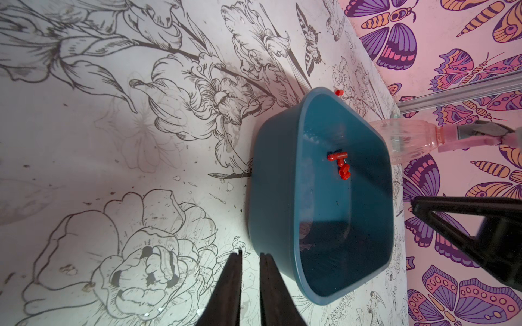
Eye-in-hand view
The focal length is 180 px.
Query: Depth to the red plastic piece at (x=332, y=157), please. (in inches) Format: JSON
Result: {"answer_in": 10.7}
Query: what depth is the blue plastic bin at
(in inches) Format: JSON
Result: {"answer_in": 10.2}
